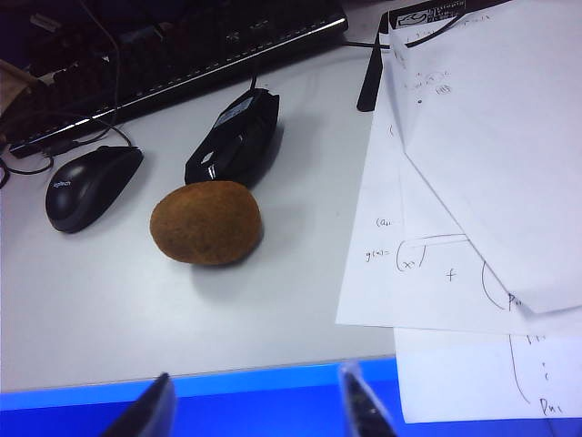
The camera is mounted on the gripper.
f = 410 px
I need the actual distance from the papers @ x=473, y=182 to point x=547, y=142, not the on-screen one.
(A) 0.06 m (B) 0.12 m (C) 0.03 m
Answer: A
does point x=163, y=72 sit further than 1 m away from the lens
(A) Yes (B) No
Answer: B
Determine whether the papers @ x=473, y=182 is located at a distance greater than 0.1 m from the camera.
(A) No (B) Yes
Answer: B
